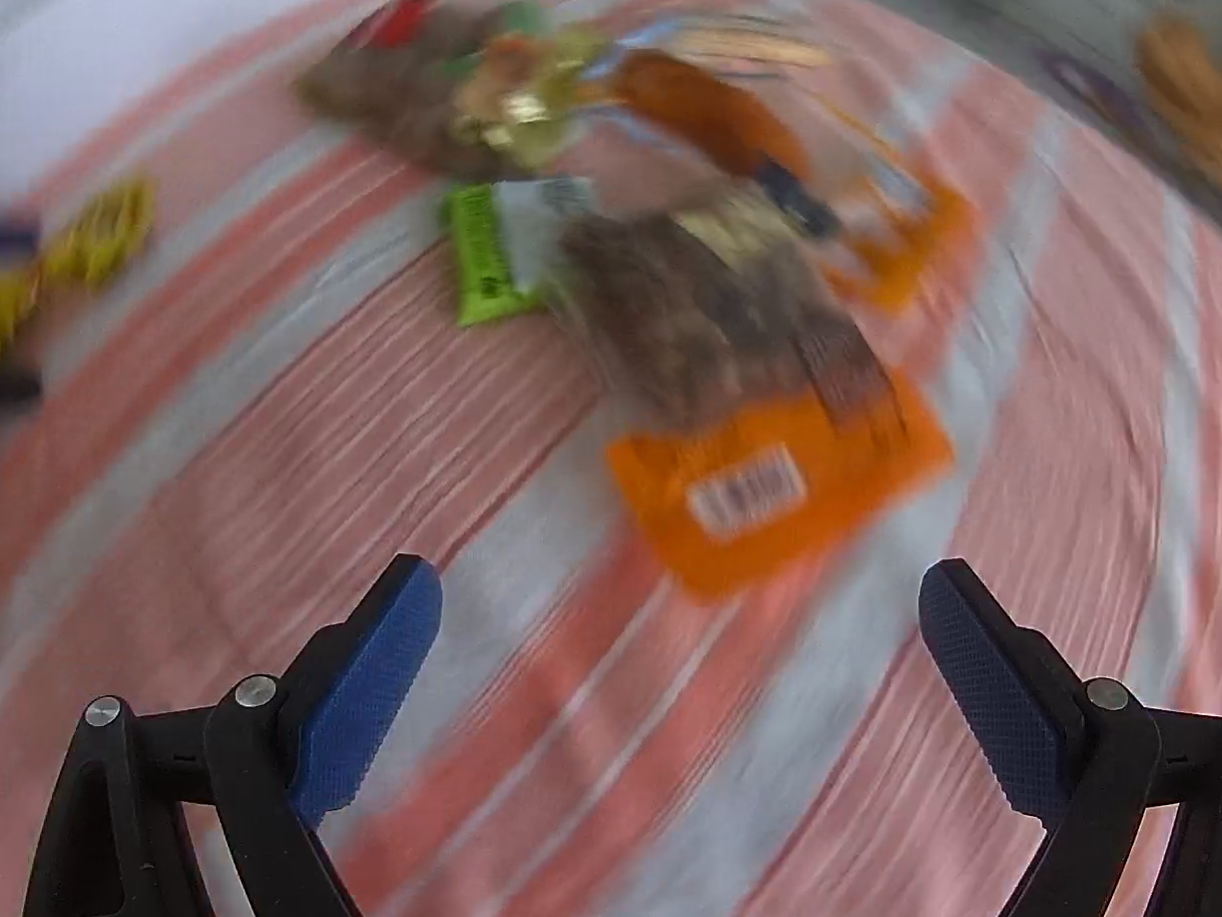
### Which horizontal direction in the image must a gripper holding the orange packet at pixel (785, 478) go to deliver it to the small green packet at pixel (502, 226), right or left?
Left.

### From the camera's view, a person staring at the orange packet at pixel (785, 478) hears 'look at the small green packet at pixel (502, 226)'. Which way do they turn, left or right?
Left.

